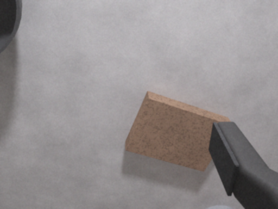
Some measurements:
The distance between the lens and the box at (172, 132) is 393 millimeters.
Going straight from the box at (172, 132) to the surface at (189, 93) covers 61 millimeters.
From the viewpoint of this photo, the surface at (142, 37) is 350 millimeters away.
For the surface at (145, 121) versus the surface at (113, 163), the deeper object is the surface at (113, 163).
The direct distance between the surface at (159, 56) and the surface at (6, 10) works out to 197 millimeters.
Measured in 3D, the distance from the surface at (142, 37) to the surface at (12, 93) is 199 millimeters.
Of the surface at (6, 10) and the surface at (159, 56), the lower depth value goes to the surface at (6, 10).
